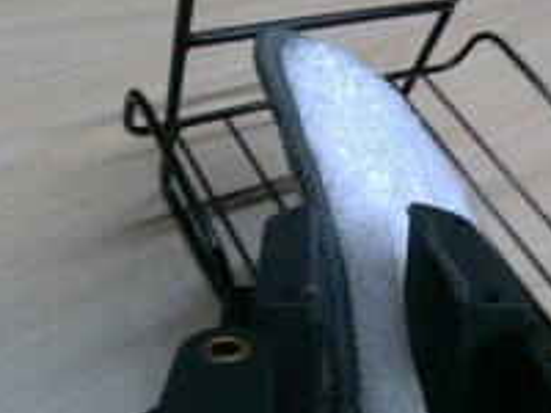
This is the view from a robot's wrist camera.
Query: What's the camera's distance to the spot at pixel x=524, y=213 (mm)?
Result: 247 mm
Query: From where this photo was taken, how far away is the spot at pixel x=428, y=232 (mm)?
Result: 92 mm
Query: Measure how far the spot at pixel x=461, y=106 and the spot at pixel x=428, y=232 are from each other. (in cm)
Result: 20.4 cm
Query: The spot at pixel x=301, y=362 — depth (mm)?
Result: 76 mm
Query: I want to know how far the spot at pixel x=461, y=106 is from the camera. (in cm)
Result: 27.8 cm
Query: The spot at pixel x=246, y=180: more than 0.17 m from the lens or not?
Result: Yes
